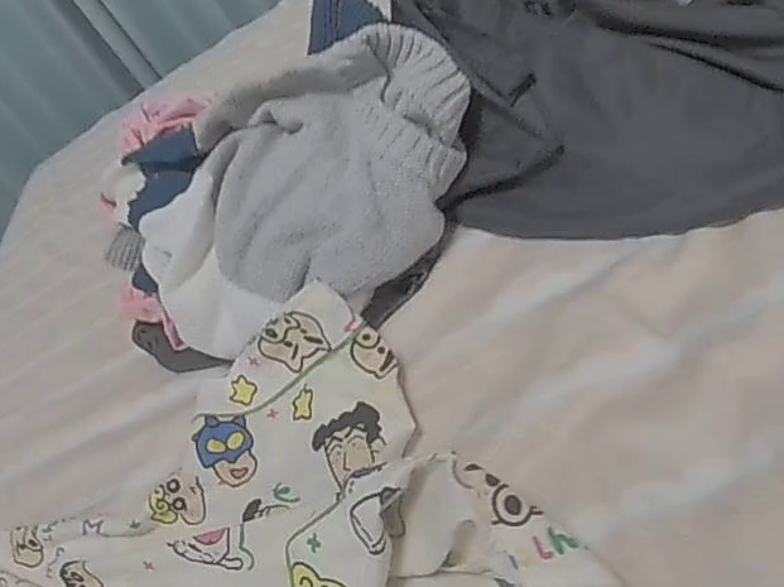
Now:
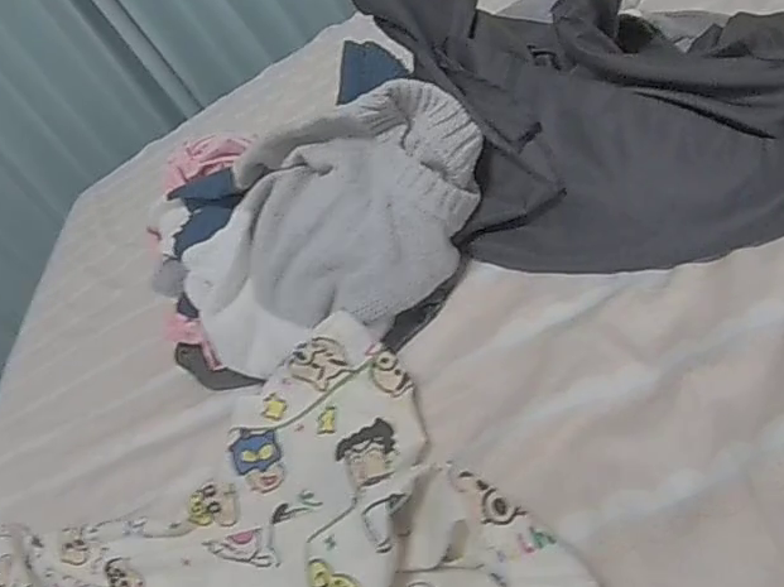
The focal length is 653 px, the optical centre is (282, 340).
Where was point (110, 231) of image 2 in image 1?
[65, 204]
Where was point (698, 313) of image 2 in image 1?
[717, 283]
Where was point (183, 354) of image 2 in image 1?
[142, 333]
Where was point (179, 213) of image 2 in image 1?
[135, 179]
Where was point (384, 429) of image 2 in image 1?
[367, 414]
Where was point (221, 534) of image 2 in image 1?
[187, 534]
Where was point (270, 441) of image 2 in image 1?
[239, 428]
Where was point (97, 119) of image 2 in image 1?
[52, 90]
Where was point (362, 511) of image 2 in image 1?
[349, 508]
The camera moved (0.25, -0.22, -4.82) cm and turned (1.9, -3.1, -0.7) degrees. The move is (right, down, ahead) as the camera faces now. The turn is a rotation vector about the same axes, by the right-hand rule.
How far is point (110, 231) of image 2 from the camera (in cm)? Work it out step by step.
In image 1: (65, 204)
Lens distortion: small
Without the rotation = (65, 204) rotated by (-1.9, 3.1, 0.7) degrees = (106, 226)
Parallax in y = 226 - 231 = -5 px, too small to triangulate
Estimated depth ≈ 107.7 cm
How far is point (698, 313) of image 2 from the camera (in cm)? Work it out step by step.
In image 1: (717, 283)
Lens distortion: too large to triangulate
Estimated depth ≈ 34.0 cm
